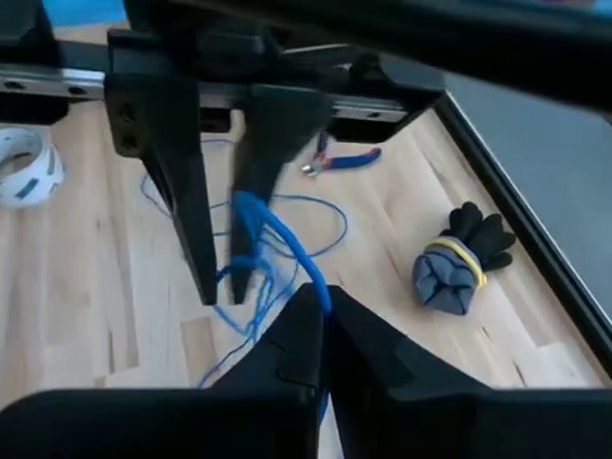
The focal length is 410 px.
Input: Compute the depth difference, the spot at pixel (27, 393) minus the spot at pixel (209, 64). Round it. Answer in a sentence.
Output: From the camera, the spot at pixel (27, 393) is more distant than the spot at pixel (209, 64) by 22 cm.
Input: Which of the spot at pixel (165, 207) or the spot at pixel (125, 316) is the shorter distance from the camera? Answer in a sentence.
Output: Comparing the spot at pixel (165, 207) and the spot at pixel (125, 316), the smaller distance from the camera belongs to the spot at pixel (125, 316).
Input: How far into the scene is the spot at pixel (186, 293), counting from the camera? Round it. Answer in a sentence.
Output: Seen from the camera, the spot at pixel (186, 293) lies at a depth of 43 cm.
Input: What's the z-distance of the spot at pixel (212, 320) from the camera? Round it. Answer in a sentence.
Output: In this image, the depth of the spot at pixel (212, 320) is roughly 42 cm.
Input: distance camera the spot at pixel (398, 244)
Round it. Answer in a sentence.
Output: The spot at pixel (398, 244) is at a depth of 49 cm.
